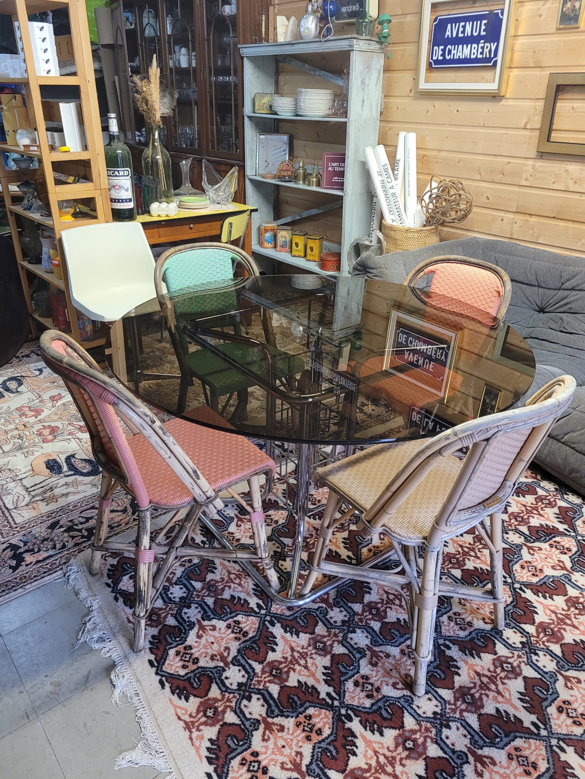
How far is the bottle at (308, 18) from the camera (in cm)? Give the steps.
Endpoints: (309, 0), (309, 40)
Physical span ~ 27.3 cm
Span in pixels = 40 - 0 = 40 px
Focal length ~ 590 px
Distance from the camera = focal length * physical span / span in pixels = 590 * 27.3 / 40 = 402.7 cm
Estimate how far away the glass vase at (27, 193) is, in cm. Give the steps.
Endpoints: (25, 180), (30, 209)
Physical span ~ 17.1 cm
Span in pixels = sqrt((30 - 25)**2 + (209 - 180)**2) = 29 px
Distance from the camera = focal length * physical span / span in pixels = 590 * 17.1 / 29 = 347.9 cm
